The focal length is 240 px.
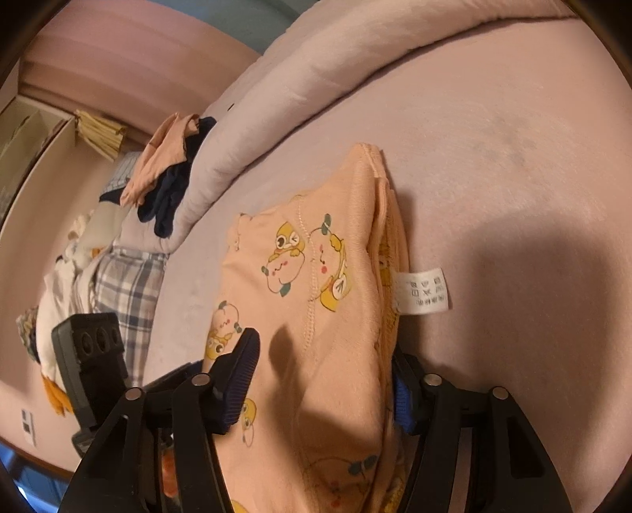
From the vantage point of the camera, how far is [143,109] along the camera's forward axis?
0.757 metres

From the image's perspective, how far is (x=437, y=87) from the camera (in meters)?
0.111

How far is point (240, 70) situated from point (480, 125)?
1112 mm

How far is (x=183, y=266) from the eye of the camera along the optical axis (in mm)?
452

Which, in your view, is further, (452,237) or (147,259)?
(147,259)

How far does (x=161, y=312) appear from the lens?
0.504 metres

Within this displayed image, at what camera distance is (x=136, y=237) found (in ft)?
1.954

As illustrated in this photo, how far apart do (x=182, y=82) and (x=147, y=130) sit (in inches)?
12.87

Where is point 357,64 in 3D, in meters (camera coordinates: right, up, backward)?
(0.031, 0.188, -0.168)

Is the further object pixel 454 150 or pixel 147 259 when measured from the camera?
pixel 147 259

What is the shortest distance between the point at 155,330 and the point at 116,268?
24.2 cm

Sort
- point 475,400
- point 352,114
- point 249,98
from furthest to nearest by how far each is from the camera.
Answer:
point 249,98
point 352,114
point 475,400

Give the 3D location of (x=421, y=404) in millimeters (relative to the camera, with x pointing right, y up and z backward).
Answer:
(31, -44, -66)

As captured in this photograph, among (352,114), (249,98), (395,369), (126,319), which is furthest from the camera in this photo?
(126,319)

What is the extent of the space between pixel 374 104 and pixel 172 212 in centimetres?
53.9

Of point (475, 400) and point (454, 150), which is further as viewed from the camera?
point (454, 150)

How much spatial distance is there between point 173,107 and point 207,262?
3.476 ft

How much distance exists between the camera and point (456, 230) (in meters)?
0.094

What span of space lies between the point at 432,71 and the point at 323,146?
0.358ft

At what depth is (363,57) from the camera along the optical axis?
0.160 m

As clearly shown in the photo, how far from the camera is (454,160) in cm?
9.4

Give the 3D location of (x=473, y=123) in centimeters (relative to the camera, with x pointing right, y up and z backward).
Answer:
(7.3, 7.0, -8.8)

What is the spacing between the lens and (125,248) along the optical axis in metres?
0.603
